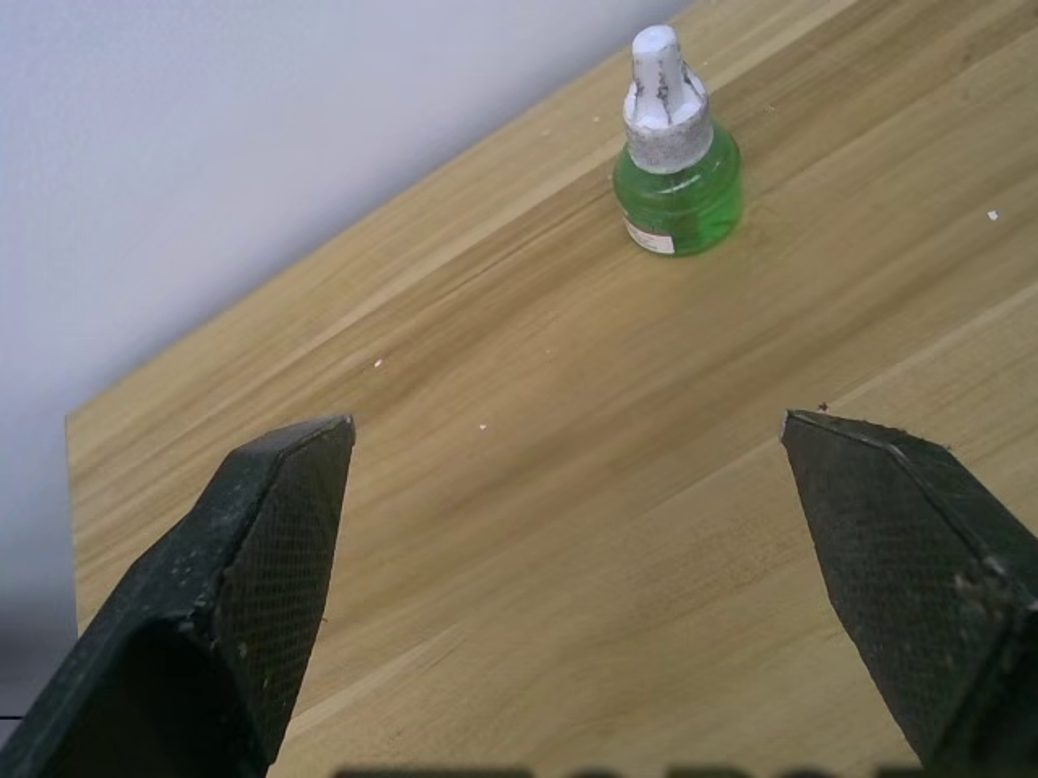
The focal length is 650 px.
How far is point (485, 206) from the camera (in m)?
0.299
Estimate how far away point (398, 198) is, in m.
0.317
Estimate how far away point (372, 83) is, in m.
0.278
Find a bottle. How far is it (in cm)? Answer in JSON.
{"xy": [675, 174], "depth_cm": 22.0}
